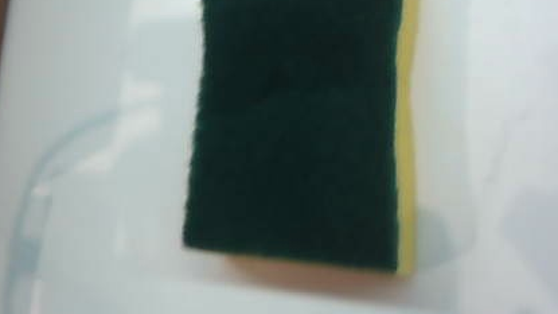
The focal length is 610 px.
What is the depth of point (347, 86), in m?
0.19
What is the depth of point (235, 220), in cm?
19.7
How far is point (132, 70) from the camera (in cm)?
26.5
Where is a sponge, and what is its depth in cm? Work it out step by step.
Position in the image: (304, 116)
Edges: (200, 93), (409, 100)
Apparent size = sqrt((409 - 200)^2 + (100 - 93)^2) = 209 px
Physical size ≈ 6.8 cm
Depth = focal length * physical size / apparent size = 610 * 6.8 / 209 = 19.8 cm
